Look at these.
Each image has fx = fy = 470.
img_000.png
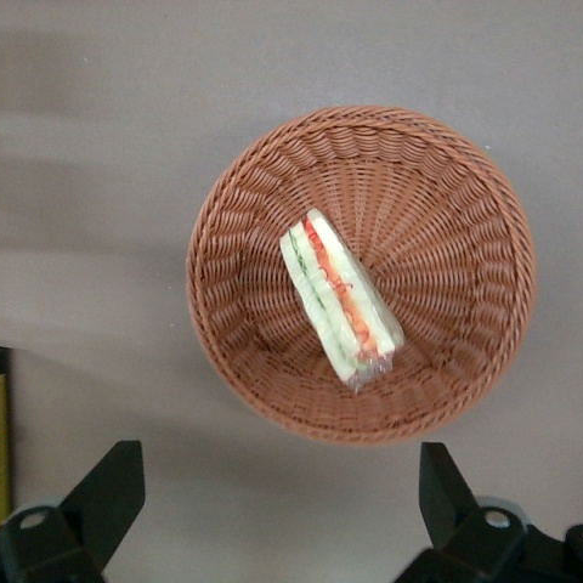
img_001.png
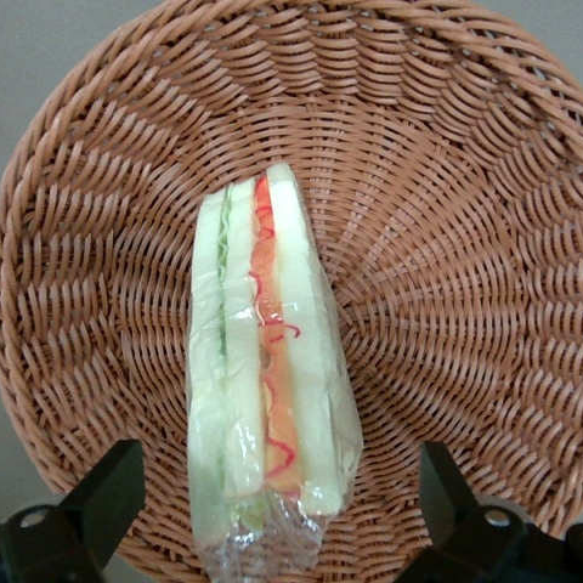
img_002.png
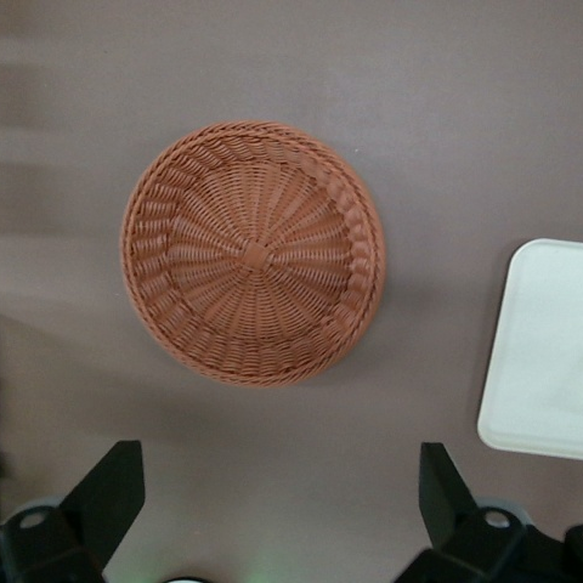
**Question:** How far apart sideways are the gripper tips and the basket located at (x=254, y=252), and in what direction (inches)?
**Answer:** Roughly 2.5 inches left.

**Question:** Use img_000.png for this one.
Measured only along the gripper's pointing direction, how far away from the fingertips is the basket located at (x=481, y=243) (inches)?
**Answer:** About 10.4 inches along the axis.

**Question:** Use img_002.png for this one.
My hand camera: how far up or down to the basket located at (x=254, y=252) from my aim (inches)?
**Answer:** Just 1.5 inches up.

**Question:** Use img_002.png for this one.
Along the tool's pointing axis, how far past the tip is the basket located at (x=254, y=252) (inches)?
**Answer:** Approx. 15.8 inches.

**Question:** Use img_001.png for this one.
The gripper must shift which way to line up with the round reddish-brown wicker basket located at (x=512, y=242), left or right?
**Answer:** Going by the photo, right.

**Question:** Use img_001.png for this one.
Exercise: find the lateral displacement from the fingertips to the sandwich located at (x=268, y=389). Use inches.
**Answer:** It's 0.2 inches left.

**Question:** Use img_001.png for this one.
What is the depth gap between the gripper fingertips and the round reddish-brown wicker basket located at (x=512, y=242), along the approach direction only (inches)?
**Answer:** Approximately 3.3 inches.

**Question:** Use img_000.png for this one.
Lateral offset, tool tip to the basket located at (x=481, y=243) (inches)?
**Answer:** 6.2 inches right.

